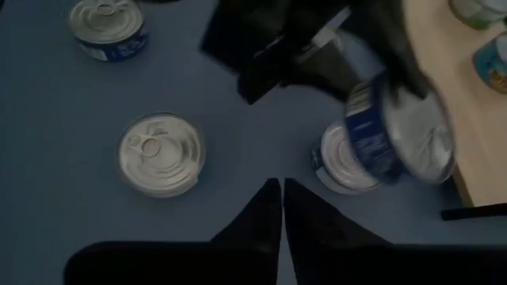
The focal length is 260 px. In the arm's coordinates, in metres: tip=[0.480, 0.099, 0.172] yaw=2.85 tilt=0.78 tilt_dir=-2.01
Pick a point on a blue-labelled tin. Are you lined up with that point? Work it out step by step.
Blue-labelled tin: at (106, 20)
Where the gripper would land, going straight down: (241, 227)
Offset right in the picture ≈ -0.169 m
Offset up in the picture ≈ 0.223 m
Picture right, in the arm's axes = (cos(yaw), sin(yaw)) = (cos(2.85), sin(2.85)) = (-0.958, 0.287)
Picture up, in the arm's axes = (-sin(yaw), cos(yaw)) = (-0.287, -0.958)
Move = offset right * picture right + offset up * picture up = -0.169 * (-0.958, 0.287) + 0.223 * (-0.287, -0.958) = (0.098, -0.262) m
Goal = tip + move = (0.480, 0.099) + (0.098, -0.262) = (0.578, -0.163) m
Length of the move = sqrt(0.098^2 + (-0.262)^2) = 0.280 m
Lined up (within 0.02 m)? 0.280 >= 0.02, so no
